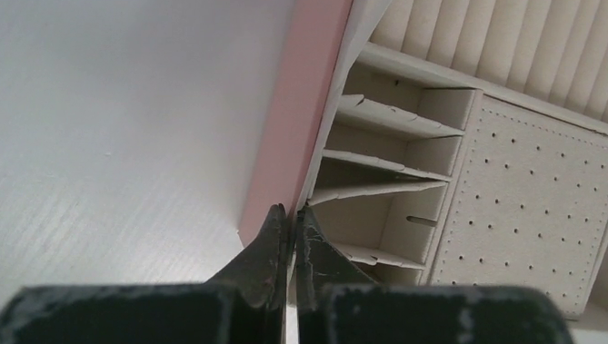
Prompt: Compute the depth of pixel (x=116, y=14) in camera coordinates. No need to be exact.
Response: 0.18 meters.

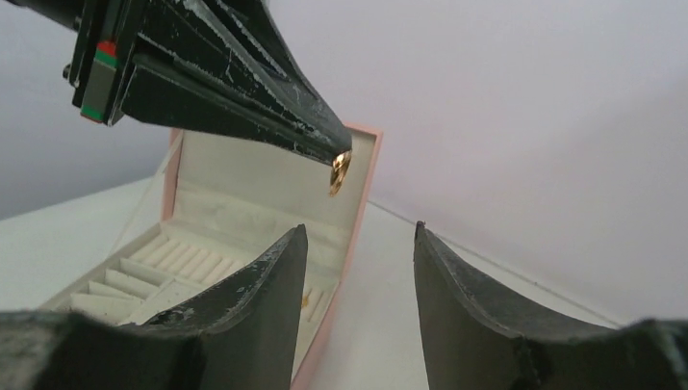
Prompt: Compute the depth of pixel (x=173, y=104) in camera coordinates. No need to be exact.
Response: 0.15 meters.

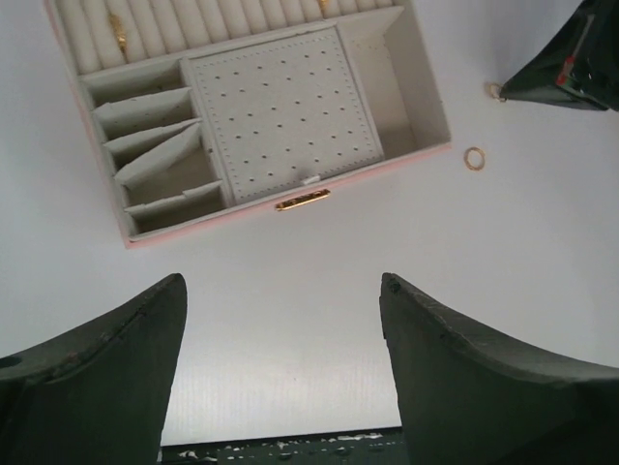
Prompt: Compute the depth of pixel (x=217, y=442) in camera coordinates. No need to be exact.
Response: 0.33 meters.

